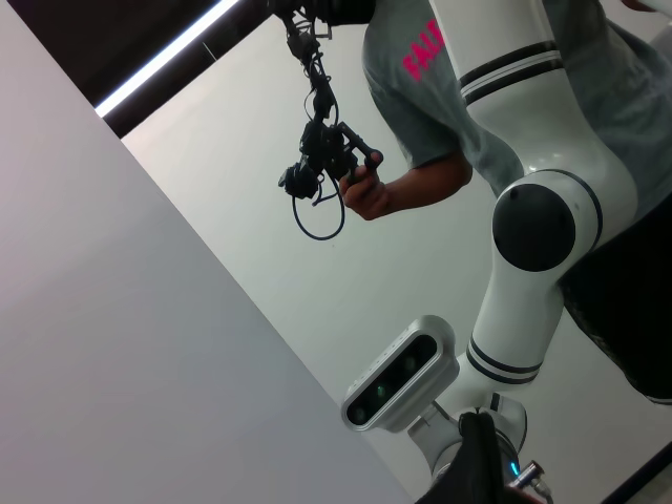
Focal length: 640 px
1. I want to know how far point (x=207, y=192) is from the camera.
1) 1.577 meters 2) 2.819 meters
2
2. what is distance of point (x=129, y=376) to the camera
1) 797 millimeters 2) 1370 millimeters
1
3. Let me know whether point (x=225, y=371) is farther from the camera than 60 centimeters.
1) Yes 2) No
1
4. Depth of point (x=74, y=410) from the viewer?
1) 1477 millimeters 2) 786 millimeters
2
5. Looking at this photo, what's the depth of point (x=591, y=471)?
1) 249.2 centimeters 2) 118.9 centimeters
1
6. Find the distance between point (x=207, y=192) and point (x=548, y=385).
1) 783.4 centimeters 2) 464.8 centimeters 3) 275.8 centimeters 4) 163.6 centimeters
4
